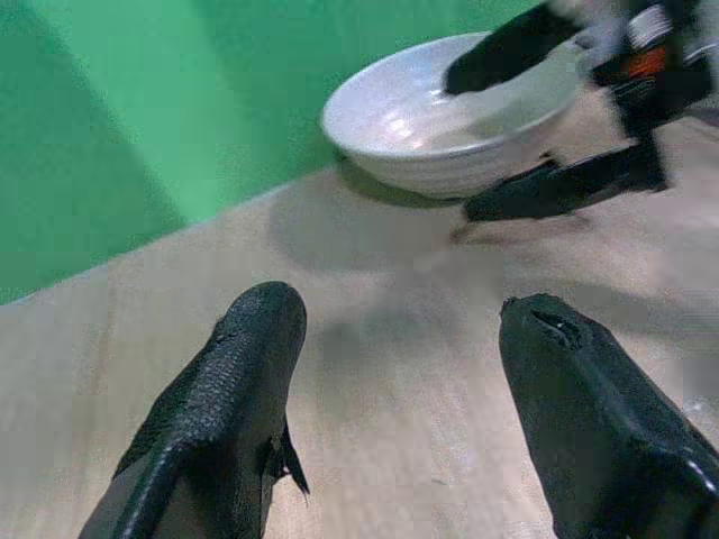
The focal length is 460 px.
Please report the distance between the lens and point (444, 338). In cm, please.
I'd estimate 23.8 centimeters.
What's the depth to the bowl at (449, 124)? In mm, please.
I'd say 350 millimeters.
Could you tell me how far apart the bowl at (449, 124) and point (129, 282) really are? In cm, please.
27.7 centimeters
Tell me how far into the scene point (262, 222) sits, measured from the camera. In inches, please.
That's 14.2 inches.
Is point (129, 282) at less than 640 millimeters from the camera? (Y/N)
Y
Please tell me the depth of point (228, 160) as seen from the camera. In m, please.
0.371 meters from the camera.
